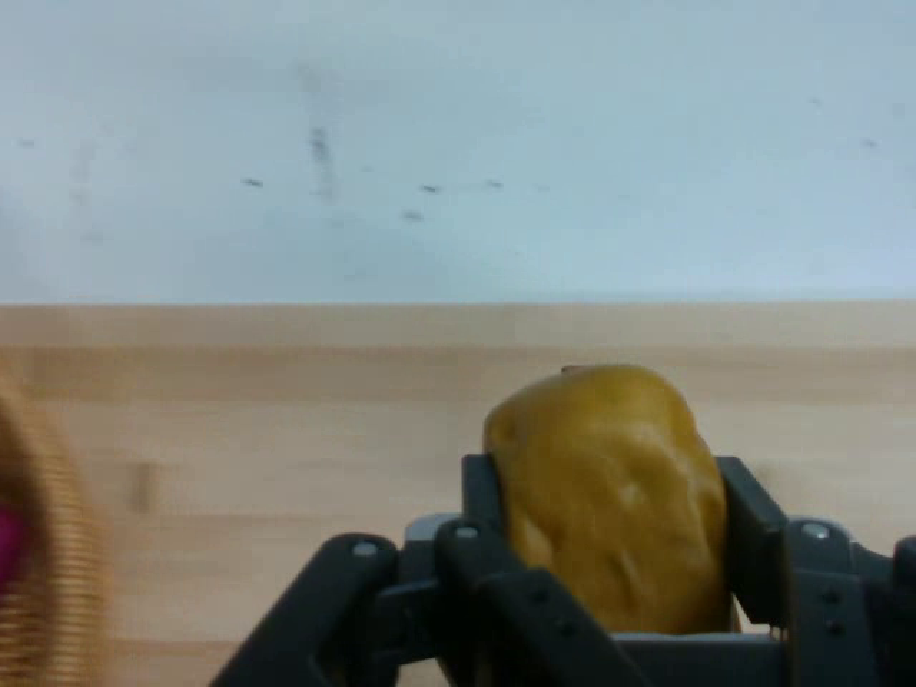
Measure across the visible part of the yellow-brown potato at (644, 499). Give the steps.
Actual span ~ 4.0 cm
Edge pixels: (506, 510), (724, 493)
Span in pixels = sqrt((724 - 506)**2 + (510 - 493)**2) = 219 px
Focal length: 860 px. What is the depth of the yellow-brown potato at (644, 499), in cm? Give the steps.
Depth = focal length * actual span / span in pixels = 860 * 4.0 / 219 = 15.7 cm
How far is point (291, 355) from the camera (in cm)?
38.2
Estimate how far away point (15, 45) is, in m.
0.445
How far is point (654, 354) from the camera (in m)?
0.372
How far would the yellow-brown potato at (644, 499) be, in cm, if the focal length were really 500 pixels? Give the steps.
Depth = focal length * actual span / span in pixels = 500 * 4.0 / 219 = 9.1 cm
